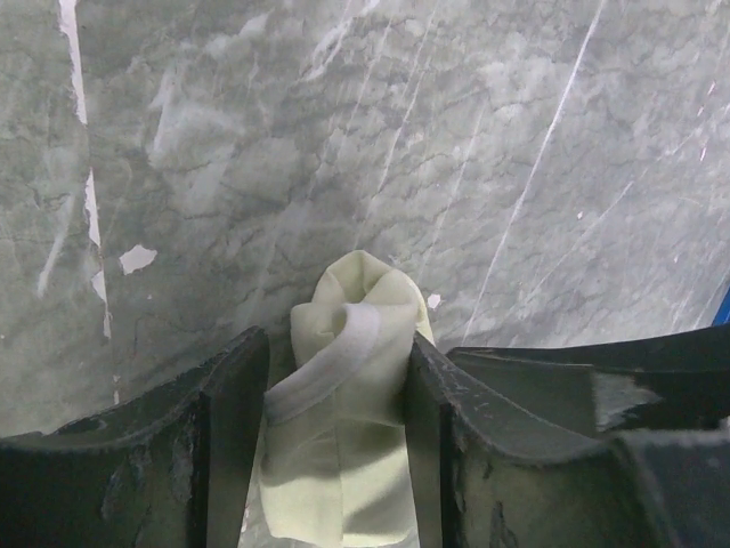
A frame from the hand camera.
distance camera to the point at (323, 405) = 133mm
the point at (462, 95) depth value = 172mm
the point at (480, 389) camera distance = 96mm
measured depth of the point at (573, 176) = 228mm
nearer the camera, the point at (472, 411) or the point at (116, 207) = The point at (472, 411)
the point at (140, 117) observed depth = 114mm
